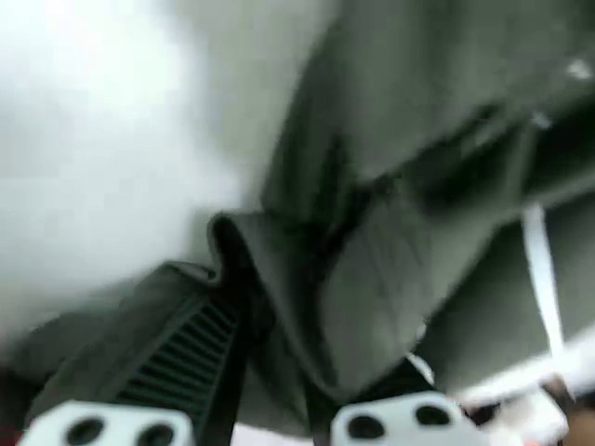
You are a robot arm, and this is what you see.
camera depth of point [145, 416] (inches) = 2.9
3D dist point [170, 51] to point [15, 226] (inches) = 2.2
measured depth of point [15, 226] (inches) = 3.9
